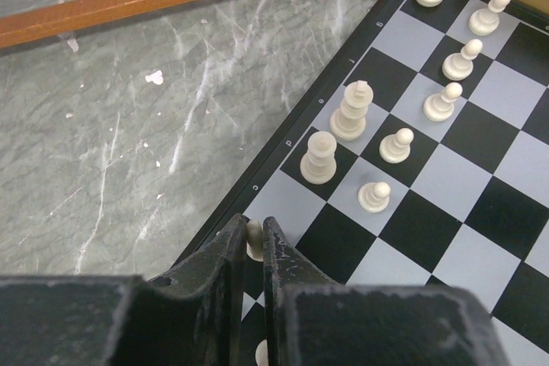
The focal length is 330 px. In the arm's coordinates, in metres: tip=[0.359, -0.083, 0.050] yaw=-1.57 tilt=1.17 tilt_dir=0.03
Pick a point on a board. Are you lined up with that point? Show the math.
Board: pixel (482, 229)
Going straight down, the gripper lands at: (262, 232)
Offset right in the image ≈ 0.113 m
Offset up in the image ≈ 0.000 m
Image right, in the arm's axes = (cos(yaw), sin(yaw)) = (cos(-1.57), sin(-1.57)) = (0.001, -1.000)
Image up, in the arm's axes = (-sin(yaw), cos(yaw)) = (1.000, 0.001)
Move = offset right · image right + offset up · image up = 0.113 · (0.001, -1.000) + 0.000 · (1.000, 0.001) = (0.000, -0.113) m
Goal = tip + move = (0.359, -0.083) + (0.000, -0.113) = (0.359, -0.196) m
Distance to move = √(0.000² + (-0.113)²) = 0.113 m
Lined up (within 0.02 m)? 0.113 ≥ 0.02, so no
